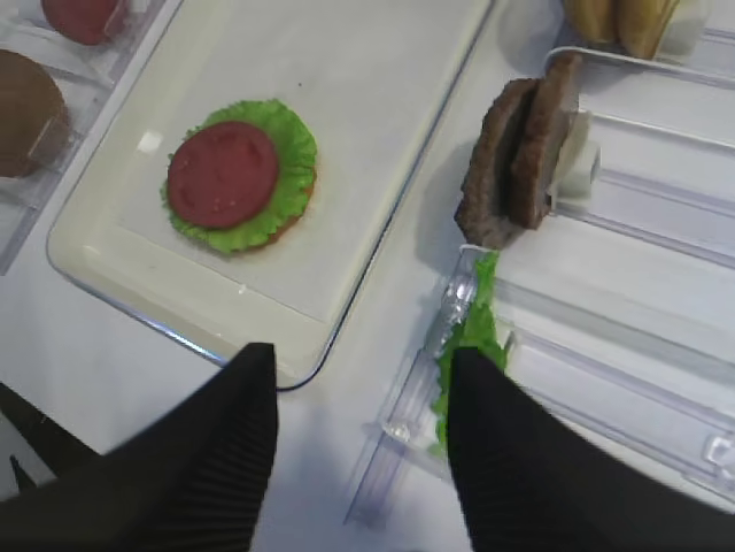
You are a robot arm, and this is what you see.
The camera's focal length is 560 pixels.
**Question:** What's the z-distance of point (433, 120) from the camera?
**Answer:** ~38.3cm

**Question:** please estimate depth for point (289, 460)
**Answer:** ~34.5cm

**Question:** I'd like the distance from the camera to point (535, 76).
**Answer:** ~37.1cm

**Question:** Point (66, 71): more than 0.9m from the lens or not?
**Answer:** No

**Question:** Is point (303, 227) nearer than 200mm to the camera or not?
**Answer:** No

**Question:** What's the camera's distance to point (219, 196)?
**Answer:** ~38.1cm

